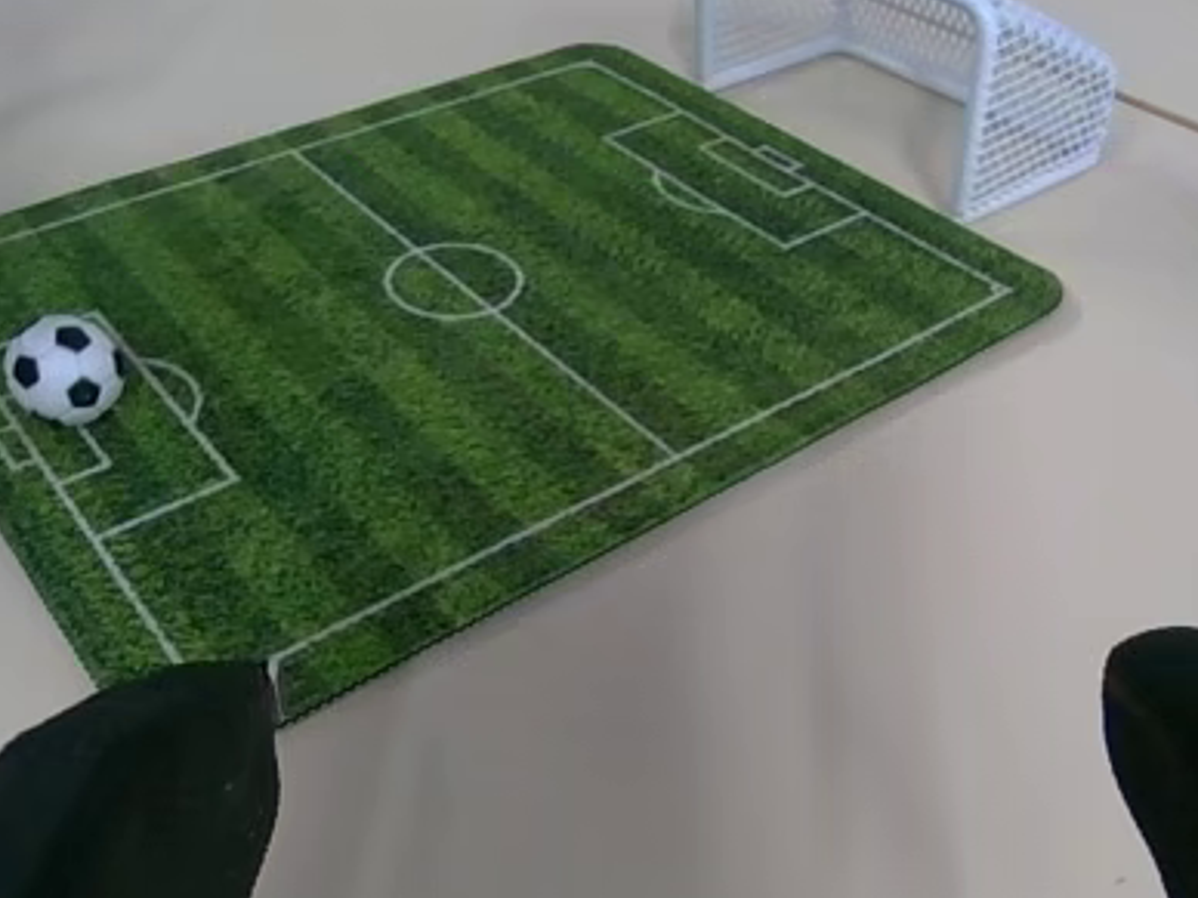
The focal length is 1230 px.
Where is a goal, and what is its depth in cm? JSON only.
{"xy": [915, 35], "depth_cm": 38.5}
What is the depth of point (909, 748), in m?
0.20
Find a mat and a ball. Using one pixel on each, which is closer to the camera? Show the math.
Mat: at (449, 337), depth ≈ 27.9 cm
Ball: at (66, 362), depth ≈ 25.0 cm
Depths: 25.0 < 27.9
Closer: ball
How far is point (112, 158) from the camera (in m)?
0.34
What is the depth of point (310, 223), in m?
0.32
